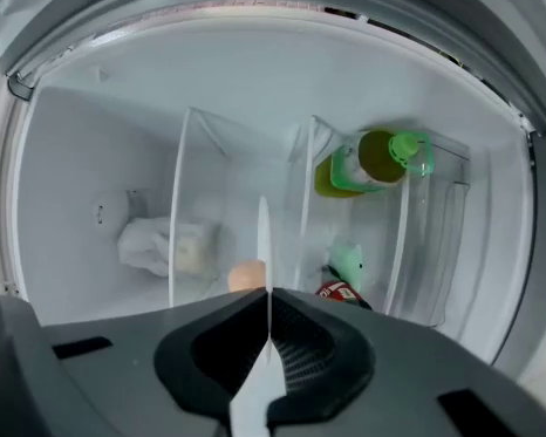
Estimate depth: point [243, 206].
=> Its depth is about 0.541 m.
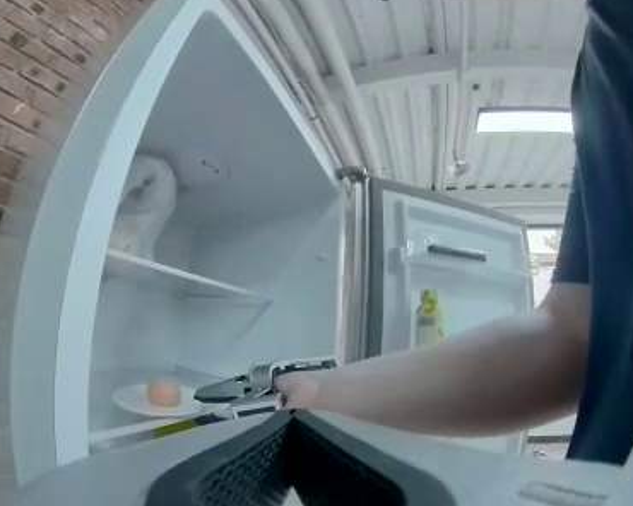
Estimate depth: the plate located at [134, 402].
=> Its depth is about 0.277 m.
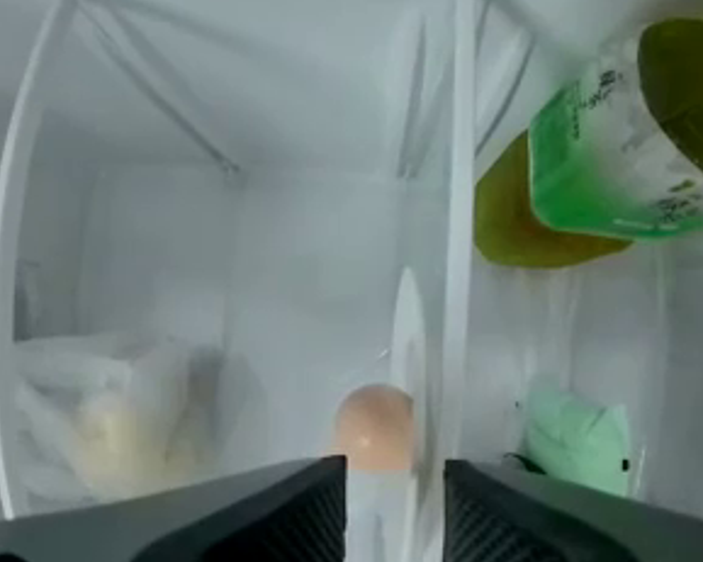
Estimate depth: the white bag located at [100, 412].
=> Its depth is about 0.259 m.
